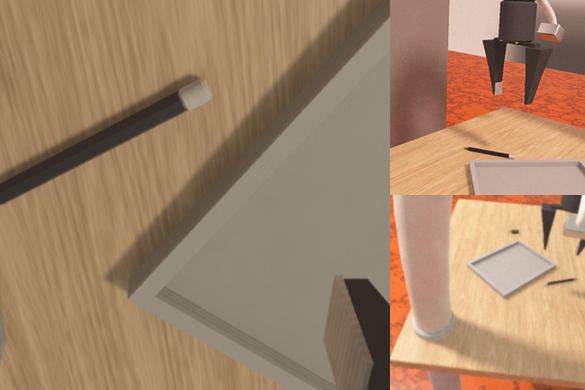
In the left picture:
I wonder if the point at <17, 376> is further away from the camera than the point at <311, 164>. Yes or no? yes
Estimate how far from the lens the pencil @ <99, 144> is. Report lengths in millimetres. Reply in plain English. Somewhere near 230 millimetres.
At what distance from the camera does the point at <260, 4> appear? Report lengths in millimetres. Reply in plain English. Close to 214 millimetres.
Work out how far the point at <320, 129> is from the camera's viewpoint. Report lengths in millimetres. Reply in plain English. Roughly 236 millimetres.
Any idea how far the pencil @ <99, 144> is from the point at <311, 164>? Report lengths in millimetres. Reply in plain English. About 77 millimetres, straight-line.
Kindly provide the distance between the point at <281, 166> and the point at <320, 129>. Report lengths in millimetres. Reply in plain English. Roughly 20 millimetres in a straight line.
